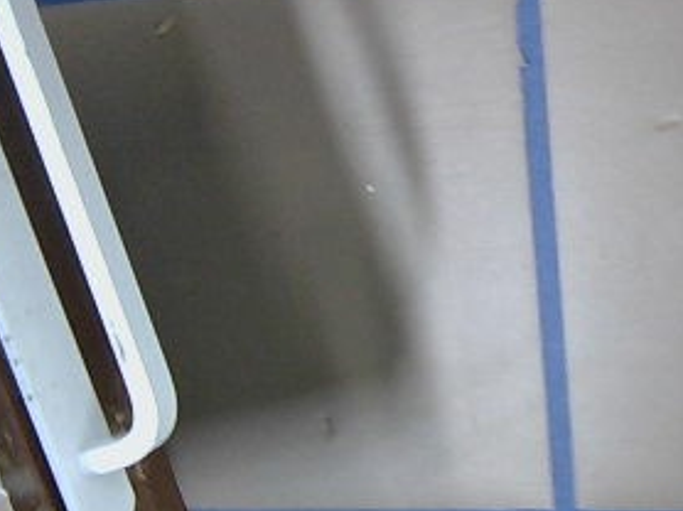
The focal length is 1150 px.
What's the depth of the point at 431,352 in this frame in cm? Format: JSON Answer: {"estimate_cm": 46.3}
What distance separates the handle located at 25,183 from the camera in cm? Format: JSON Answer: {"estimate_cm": 34.5}
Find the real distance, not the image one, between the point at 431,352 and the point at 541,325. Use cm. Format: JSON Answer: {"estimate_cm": 4.8}
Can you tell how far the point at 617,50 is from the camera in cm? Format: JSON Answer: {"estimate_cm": 40.6}
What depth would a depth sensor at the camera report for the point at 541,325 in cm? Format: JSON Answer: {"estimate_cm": 44.3}
